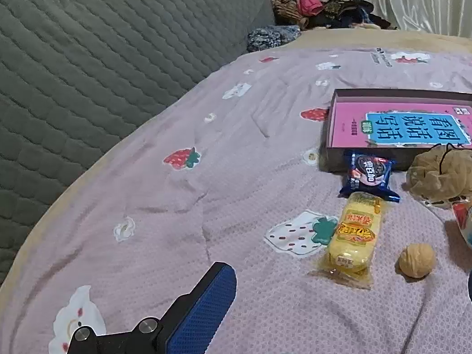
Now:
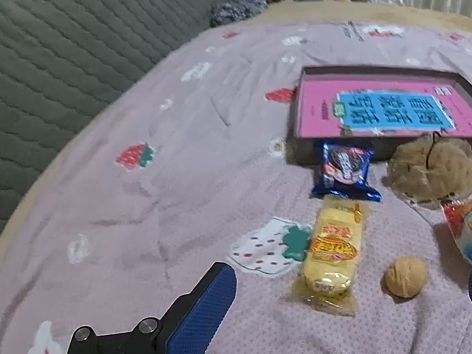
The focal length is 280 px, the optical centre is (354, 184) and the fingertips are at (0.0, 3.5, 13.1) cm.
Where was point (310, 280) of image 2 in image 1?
[334, 255]
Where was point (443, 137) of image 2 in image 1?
[456, 148]
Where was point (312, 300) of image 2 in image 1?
[334, 274]
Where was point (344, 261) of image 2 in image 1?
[363, 242]
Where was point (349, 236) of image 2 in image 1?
[369, 223]
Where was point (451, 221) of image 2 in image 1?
[458, 216]
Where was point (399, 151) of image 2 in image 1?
[417, 160]
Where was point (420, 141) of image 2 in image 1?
[434, 149]
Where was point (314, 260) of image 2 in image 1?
[338, 240]
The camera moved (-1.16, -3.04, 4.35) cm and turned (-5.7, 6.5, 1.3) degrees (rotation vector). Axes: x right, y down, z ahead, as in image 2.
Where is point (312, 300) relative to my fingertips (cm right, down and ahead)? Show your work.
Match in image 1: (334, 274)
Lens distortion: too large to triangulate
Depth by eye ≈ 19.5 cm
Right of the camera ≈ -3.2 cm
Down from the camera ≈ 8.7 cm
From the fingertips = (right, down, depth) − fingertips = (-3.2, 8.7, 19.5) − (0.0, 3.5, 13.1) = (-3.2, 5.2, 6.4) cm
Between the fingers? no
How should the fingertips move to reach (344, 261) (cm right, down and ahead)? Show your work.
Match in image 1: (363, 242)
Lens distortion: small
Corrected for the turn = (363, 242) rotated by (5.7, -6.5, -1.3) degrees = (332, 214)
Shift in y = 214 − 261 = -47 px
Pixels from centre = 214 − 184 = 30 px
Depth = (focal length × move down − pixels from centre × move ahead) / shift = (280 × (-3.04) − 30 × 4.35) / (-47) = (-851.2 − 130.5) / (-47) = -981.7 / (-47) = 20.9 cm
Right of the camera ≈ -0.8 cm
Down from the camera ≈ 5.9 cm
From the fingertips = (right, down, depth) − fingertips = (-0.8, 5.9, 20.9) − (0.0, 3.5, 13.1) = (-0.8, 2.4, 7.8) cm
Between the fingers? no
